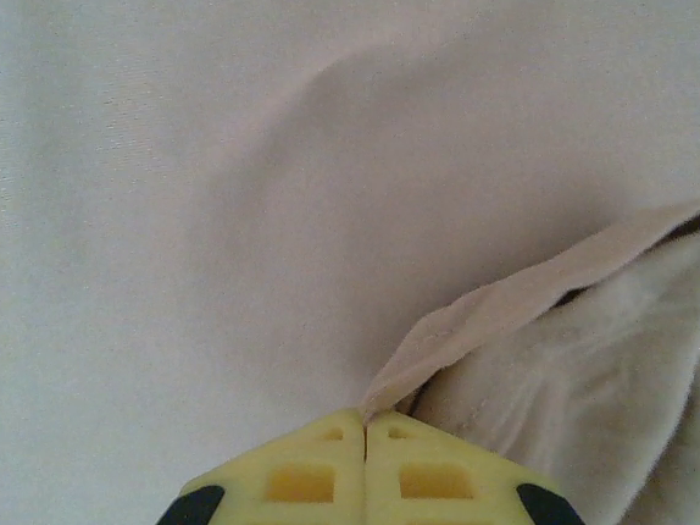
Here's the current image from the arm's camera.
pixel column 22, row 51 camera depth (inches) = 3.6
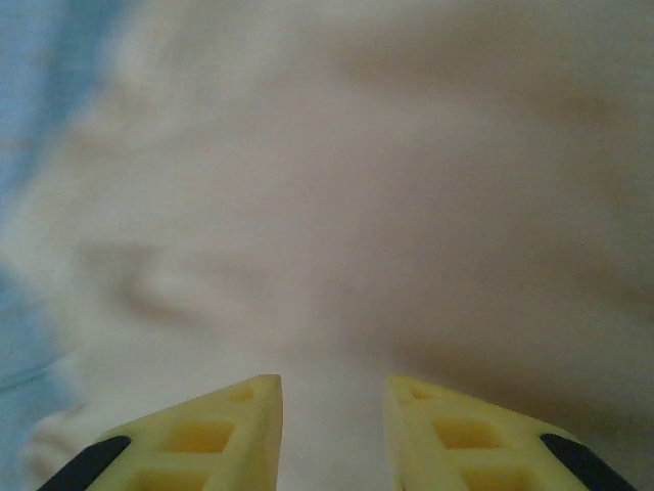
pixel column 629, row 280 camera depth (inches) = 2.8
